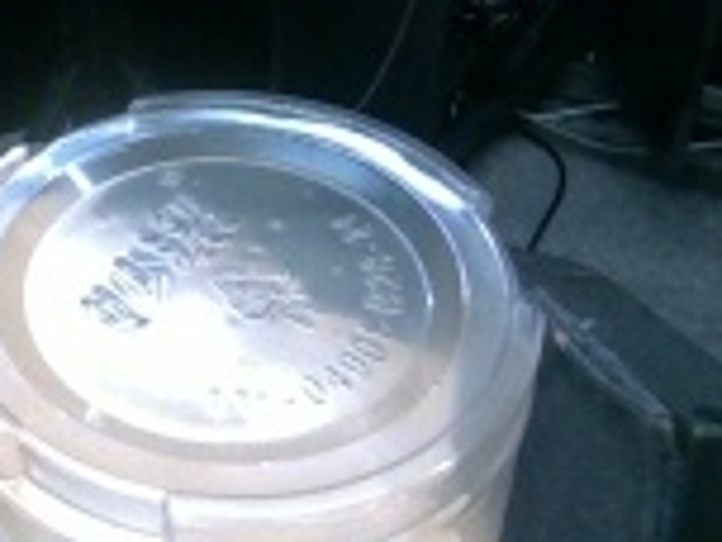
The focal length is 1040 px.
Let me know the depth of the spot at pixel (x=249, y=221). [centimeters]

8.3 cm

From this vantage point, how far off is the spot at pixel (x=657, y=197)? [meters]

1.894 m

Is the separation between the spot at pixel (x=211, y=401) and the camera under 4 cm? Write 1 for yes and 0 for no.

0

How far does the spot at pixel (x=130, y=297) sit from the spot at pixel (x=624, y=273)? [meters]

1.676 m

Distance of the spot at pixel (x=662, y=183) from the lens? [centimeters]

193.3 cm

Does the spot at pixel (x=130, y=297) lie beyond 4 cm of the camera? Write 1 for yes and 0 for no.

1

